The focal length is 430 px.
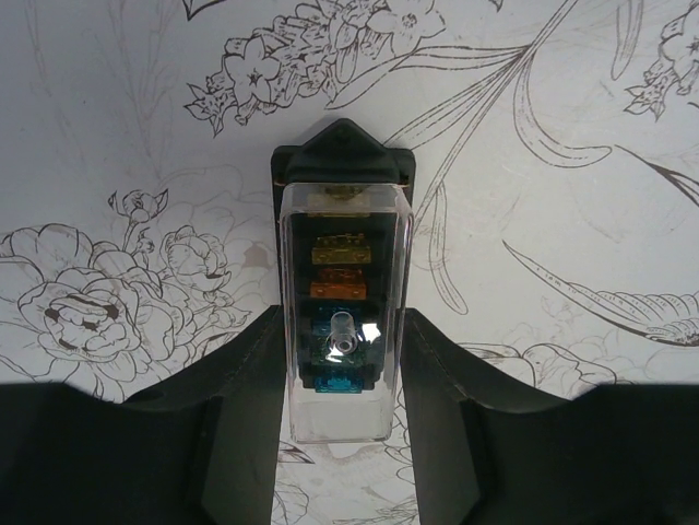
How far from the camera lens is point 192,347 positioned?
0.21 meters

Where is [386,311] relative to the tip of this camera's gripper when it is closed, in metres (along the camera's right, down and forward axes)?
(0.019, -0.001, 0.003)

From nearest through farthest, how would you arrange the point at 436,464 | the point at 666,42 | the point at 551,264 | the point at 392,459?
the point at 436,464 → the point at 666,42 → the point at 551,264 → the point at 392,459

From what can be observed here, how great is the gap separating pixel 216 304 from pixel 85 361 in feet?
0.27

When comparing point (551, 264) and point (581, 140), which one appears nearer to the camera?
point (581, 140)

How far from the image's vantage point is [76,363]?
0.22 m

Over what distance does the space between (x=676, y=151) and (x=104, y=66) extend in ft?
0.68

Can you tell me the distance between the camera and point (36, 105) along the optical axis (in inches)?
5.92

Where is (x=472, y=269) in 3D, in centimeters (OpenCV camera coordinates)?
(5.3, 0.2, 18.6)

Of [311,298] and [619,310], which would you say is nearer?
[311,298]

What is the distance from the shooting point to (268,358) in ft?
0.37

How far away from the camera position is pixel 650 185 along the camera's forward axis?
0.17 m

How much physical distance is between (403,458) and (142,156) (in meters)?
0.21

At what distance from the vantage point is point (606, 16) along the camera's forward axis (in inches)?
5.32

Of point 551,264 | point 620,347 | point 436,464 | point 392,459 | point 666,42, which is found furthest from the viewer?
point 392,459

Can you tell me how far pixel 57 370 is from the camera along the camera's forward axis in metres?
0.22

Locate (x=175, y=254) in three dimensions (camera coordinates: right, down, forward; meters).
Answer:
(-0.075, -0.004, 0.182)

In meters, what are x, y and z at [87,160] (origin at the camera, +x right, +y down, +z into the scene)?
(-0.099, -0.039, 0.161)

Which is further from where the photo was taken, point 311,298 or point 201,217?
point 201,217

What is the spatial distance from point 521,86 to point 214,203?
4.77 inches

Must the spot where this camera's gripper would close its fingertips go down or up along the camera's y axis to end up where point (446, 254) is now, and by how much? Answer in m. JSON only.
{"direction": "up", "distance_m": 0.022}

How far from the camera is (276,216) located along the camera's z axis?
166 mm

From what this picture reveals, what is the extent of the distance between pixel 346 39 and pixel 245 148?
0.171 feet

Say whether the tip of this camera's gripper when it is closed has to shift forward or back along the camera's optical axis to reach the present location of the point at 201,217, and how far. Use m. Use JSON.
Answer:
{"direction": "forward", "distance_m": 0.023}

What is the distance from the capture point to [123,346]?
0.21 meters

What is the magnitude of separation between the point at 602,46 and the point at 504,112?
0.04 meters

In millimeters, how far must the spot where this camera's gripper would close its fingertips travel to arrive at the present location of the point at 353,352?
19
